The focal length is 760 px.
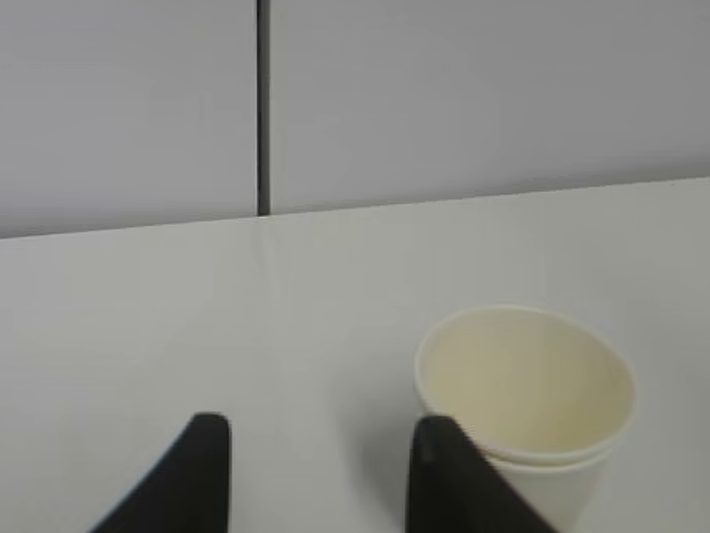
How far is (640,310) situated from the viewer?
43.8 centimetres

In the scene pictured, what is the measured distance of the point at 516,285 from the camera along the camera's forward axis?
0.453 m

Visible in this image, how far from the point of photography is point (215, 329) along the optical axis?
1.330 feet

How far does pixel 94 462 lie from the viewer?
0.324m

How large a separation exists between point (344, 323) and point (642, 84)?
11.27 inches

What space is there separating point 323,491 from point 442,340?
0.086 metres

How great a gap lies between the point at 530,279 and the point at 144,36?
265 millimetres

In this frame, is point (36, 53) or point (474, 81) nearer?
point (36, 53)

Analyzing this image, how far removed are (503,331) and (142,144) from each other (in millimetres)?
273

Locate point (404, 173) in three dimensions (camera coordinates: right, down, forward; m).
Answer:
(0.034, -0.064, 0.528)

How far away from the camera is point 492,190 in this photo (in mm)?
558

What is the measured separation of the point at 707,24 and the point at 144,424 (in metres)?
0.446

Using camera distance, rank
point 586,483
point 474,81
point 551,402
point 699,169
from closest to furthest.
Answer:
1. point 586,483
2. point 551,402
3. point 474,81
4. point 699,169

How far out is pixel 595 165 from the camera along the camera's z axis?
1.876ft

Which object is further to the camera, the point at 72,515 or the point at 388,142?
the point at 388,142

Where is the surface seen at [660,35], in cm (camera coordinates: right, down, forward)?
(20.3, -15.4, 52.3)

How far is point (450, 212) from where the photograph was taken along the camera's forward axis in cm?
52.3

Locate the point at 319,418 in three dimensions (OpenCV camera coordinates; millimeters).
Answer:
(-16, 70, 355)

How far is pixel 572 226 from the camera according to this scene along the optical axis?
1.686ft

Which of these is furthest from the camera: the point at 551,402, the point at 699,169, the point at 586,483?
the point at 699,169

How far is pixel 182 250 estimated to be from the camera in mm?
469

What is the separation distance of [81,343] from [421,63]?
0.266 metres

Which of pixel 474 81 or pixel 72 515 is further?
pixel 474 81
